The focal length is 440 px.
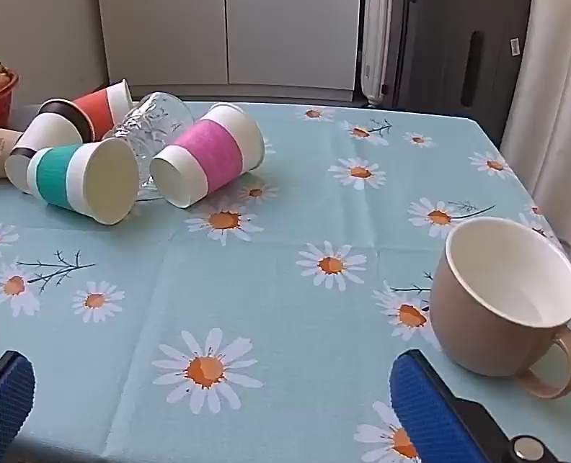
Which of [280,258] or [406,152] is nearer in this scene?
[280,258]

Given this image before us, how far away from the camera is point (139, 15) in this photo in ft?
4.97

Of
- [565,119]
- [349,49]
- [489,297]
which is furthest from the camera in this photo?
[349,49]

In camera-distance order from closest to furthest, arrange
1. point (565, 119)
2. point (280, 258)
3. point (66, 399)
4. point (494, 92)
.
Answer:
point (66, 399), point (280, 258), point (565, 119), point (494, 92)

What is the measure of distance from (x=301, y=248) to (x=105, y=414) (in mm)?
201

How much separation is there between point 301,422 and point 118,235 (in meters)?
0.23

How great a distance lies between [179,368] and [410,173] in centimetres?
32.7

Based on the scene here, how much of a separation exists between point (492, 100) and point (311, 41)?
2.436 ft

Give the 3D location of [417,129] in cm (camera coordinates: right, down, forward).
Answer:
(18.0, -13.5, 56.7)

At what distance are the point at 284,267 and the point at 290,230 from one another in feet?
0.15

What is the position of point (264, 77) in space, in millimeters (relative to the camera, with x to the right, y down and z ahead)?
(-71, -610, 1685)

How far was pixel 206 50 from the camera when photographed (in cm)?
161.5

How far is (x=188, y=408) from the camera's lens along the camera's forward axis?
243mm

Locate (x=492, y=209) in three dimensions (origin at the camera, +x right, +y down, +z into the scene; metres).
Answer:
(0.217, -0.022, 0.427)

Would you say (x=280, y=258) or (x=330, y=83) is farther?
(x=330, y=83)

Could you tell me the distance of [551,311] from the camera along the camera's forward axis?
0.27 metres

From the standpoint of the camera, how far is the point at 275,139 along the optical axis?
51.9 centimetres

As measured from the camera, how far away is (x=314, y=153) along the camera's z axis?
494 millimetres

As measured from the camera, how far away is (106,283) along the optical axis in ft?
1.05

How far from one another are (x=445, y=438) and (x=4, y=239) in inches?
15.59

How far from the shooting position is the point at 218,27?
1557 mm

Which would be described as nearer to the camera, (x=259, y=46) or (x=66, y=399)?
(x=66, y=399)

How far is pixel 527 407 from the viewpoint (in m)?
0.25
